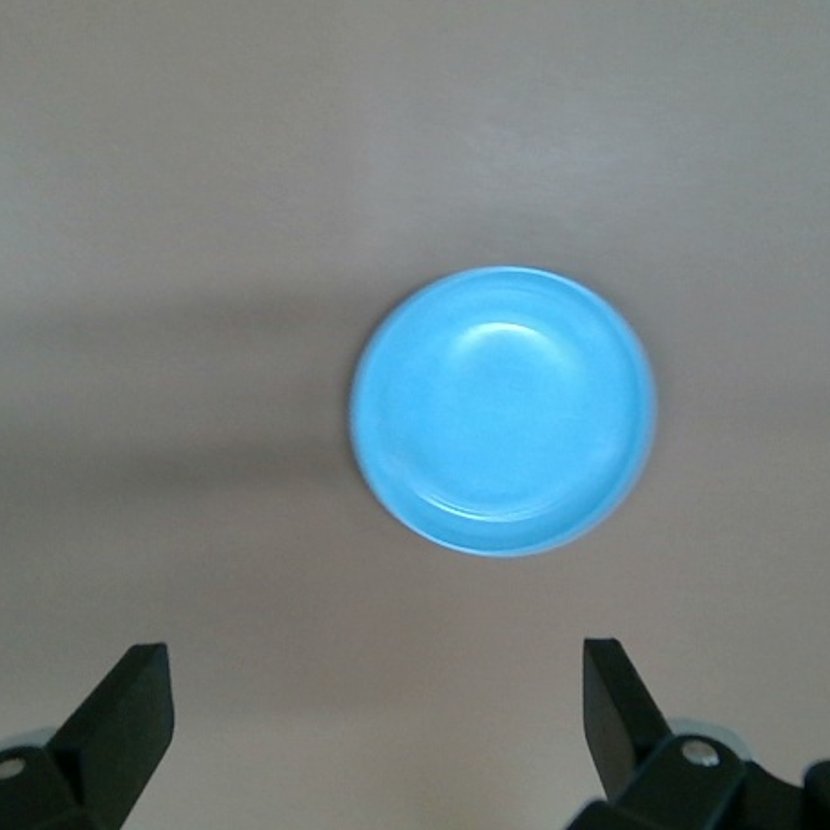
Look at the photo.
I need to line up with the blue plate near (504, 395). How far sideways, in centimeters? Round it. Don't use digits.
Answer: Seven centimetres to the right.
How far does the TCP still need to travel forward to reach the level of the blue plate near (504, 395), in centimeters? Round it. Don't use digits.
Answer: Thirty-two centimetres.
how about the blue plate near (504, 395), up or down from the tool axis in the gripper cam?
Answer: Up.
